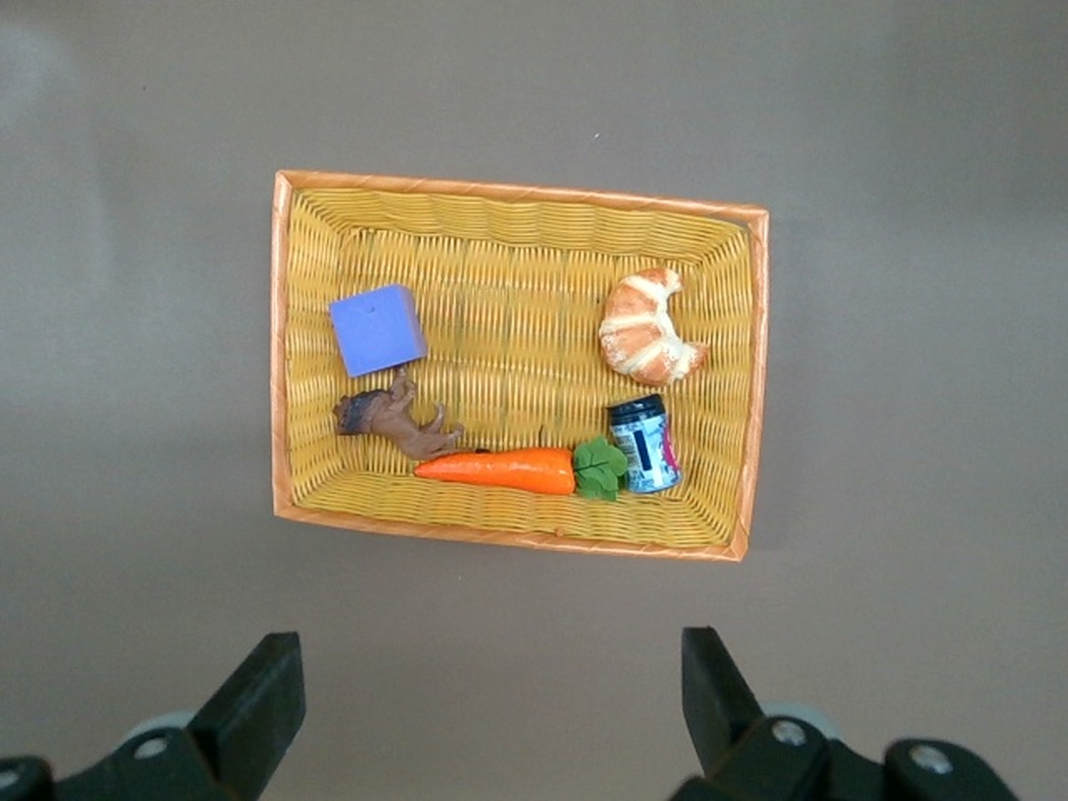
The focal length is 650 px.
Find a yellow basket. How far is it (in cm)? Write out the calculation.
Pixel: (509, 267)
Edge pixels: (272, 349), (763, 383)
Size in the image = √((763 − 272)² + (383 − 349)²) = 492 px
Actual size ≈ 39.3 cm
Depth = focal length × actual size ÷ size in the image = 650 × 39.3 ÷ 492 = 51.9 cm
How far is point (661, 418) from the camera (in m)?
0.536
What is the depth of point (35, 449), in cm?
60.1
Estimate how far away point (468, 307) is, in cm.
57.1
